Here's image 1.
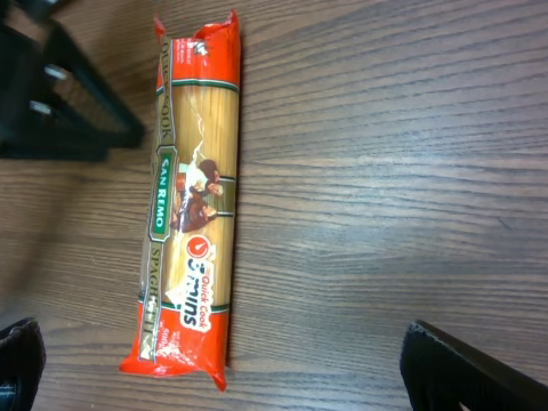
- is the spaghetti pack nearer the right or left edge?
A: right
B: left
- B: left
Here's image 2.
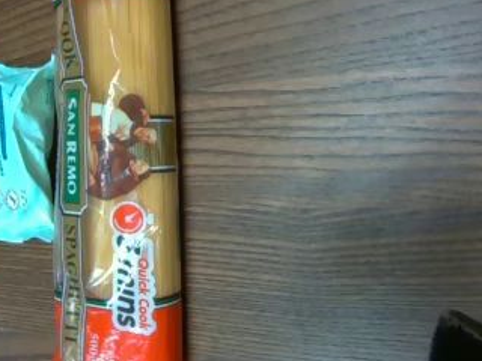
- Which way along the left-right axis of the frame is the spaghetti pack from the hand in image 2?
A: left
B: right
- A: left
